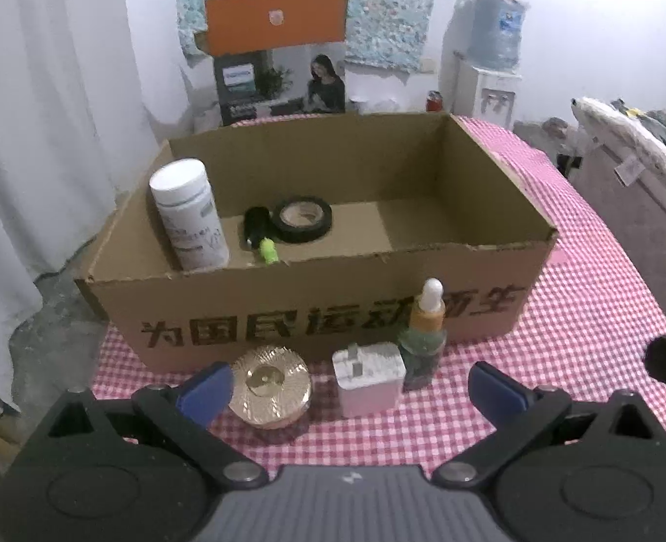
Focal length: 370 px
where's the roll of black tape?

The black tape is inside the open cardboard box.

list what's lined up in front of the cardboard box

gold-lidded jar, white plug adapter, dropper bottle

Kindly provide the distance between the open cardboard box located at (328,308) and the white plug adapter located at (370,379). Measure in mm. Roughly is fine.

51 millimeters.

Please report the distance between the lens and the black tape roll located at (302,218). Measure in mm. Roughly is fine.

404 millimeters.

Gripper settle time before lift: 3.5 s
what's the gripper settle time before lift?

3.5 s

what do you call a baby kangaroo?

a joey

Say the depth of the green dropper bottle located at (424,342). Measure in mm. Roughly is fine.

221 millimeters.

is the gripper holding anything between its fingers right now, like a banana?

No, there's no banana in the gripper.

